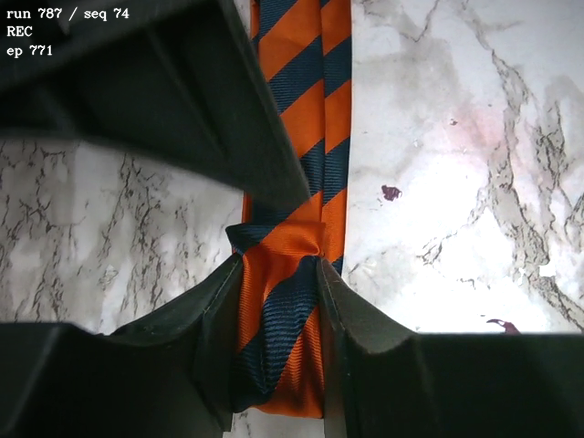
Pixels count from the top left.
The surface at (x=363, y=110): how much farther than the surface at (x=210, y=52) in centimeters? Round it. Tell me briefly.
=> by 8 cm
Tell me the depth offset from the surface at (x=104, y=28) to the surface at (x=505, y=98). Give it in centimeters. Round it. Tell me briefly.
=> That's about 9 cm.
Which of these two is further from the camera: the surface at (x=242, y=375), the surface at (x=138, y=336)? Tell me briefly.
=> The surface at (x=242, y=375) is further away.
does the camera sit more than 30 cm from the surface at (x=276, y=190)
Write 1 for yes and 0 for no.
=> 0
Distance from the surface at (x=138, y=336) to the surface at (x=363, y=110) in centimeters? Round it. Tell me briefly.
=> approx 15 cm
